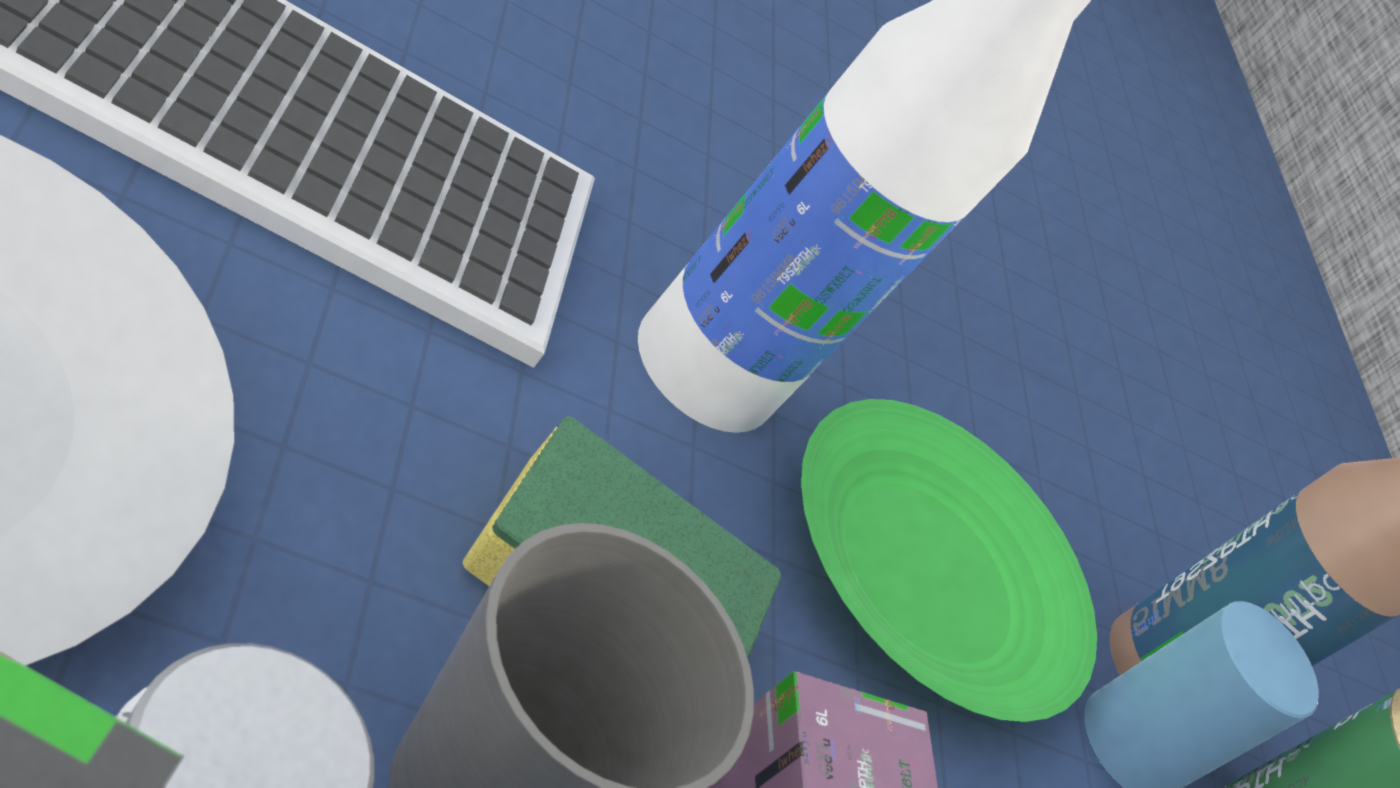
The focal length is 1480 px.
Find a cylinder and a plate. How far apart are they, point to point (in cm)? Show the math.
Cylinder: at (1201, 700), depth ≈ 64.5 cm
Plate: at (949, 560), depth ≈ 70.8 cm
Offset in the image plane ≈ 11.3 cm
Depth offset = 70.8 - 64.5 = 6.3 cm
Total distance = sqrt(offset in the image plane^2 + depth offset^2) = sqrt(11.3^2 + 6.3^2) = 12.9 cm
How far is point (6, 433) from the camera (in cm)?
48.1
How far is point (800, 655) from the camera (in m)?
0.622
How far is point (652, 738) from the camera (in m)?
0.481
